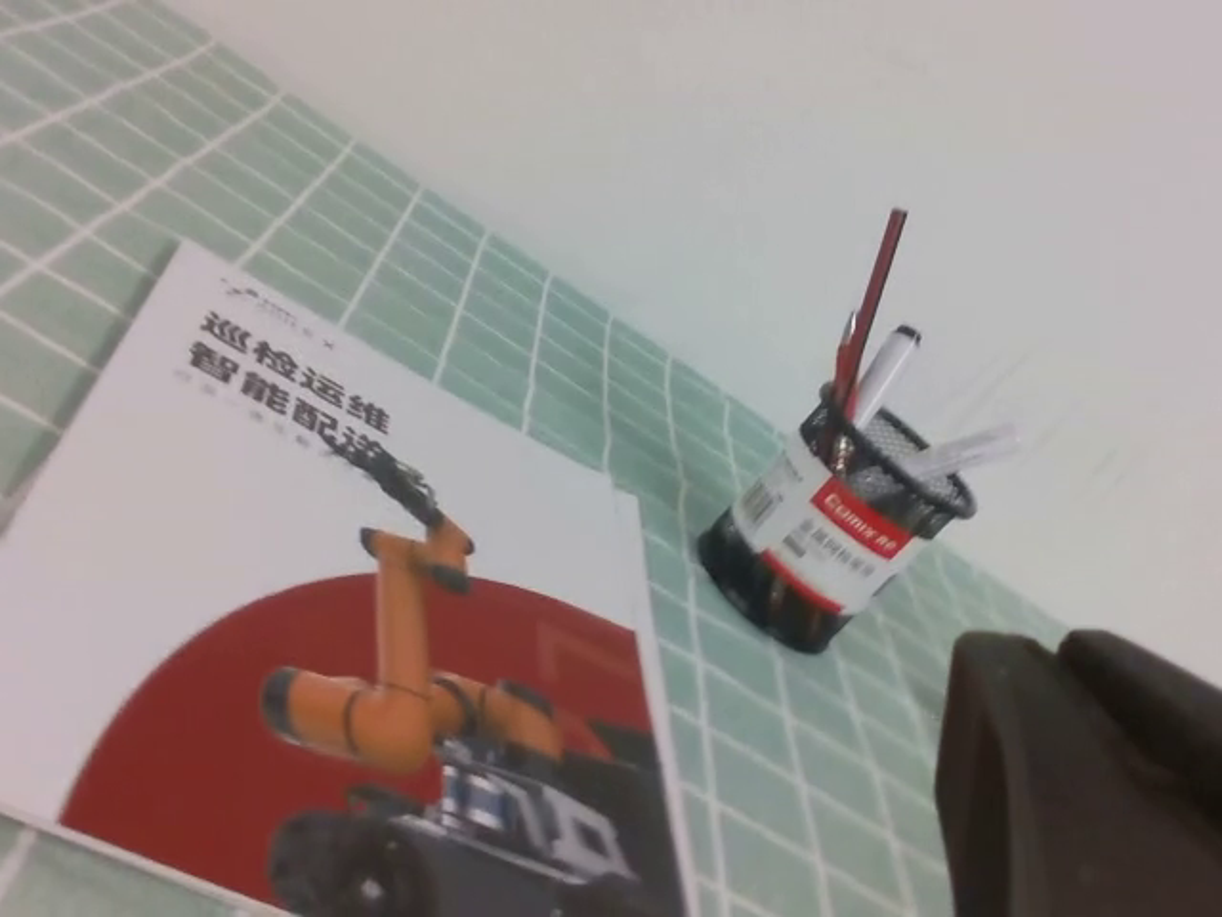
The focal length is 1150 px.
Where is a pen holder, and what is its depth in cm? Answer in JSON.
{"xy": [816, 535], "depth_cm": 55.4}
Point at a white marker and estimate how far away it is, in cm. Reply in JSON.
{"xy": [902, 342], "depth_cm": 58.1}
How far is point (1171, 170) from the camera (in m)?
0.743
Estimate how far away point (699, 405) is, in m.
0.794
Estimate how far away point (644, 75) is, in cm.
74.3
